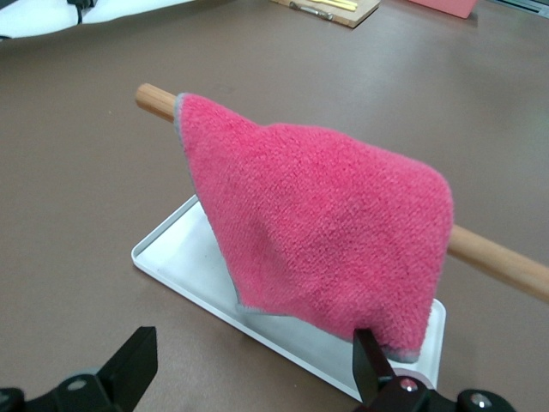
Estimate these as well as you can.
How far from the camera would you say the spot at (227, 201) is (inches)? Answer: The depth is 6.8 inches.
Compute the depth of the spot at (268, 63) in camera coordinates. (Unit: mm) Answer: Maybe 576 millimetres.
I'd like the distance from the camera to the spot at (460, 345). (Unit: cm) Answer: Maybe 26.1 centimetres.
